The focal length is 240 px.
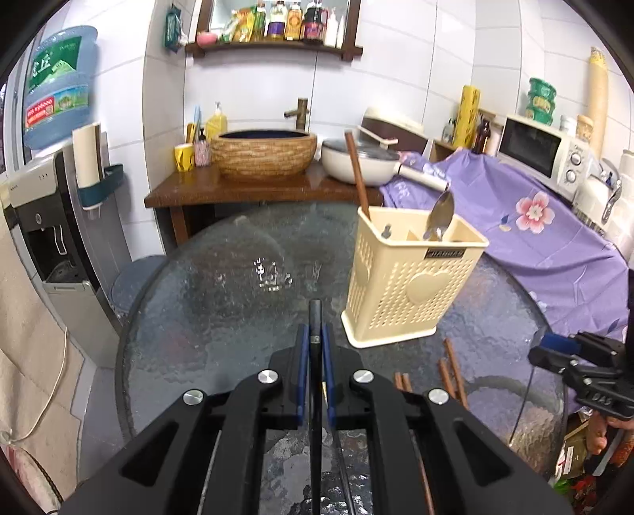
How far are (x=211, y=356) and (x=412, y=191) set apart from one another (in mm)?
788

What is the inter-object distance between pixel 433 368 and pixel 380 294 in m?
0.14

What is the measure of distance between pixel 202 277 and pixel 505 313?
557 millimetres

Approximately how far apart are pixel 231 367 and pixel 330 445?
141 millimetres

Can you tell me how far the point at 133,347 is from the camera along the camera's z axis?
0.24m

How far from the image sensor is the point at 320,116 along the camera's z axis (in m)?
0.98

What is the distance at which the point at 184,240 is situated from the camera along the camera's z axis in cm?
76.7

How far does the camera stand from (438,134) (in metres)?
1.10

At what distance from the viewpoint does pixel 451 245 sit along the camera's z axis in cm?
20.8

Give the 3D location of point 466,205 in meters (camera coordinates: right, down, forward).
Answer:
(0.544, -0.228, 0.737)

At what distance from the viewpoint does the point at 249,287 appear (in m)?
0.36

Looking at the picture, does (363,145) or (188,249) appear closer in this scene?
(188,249)

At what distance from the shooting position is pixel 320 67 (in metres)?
0.82

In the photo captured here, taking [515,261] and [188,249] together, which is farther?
[515,261]

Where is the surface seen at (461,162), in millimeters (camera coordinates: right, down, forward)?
(669, -490, 903)

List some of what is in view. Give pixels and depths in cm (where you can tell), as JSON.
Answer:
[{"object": "cream utensil caddy", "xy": [407, 273], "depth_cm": 22.3}, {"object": "thin black chopstick", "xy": [315, 317], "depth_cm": 12.3}, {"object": "glass desk", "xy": [222, 292]}]

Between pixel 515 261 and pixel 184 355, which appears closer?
pixel 184 355

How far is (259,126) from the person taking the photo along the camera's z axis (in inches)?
37.85
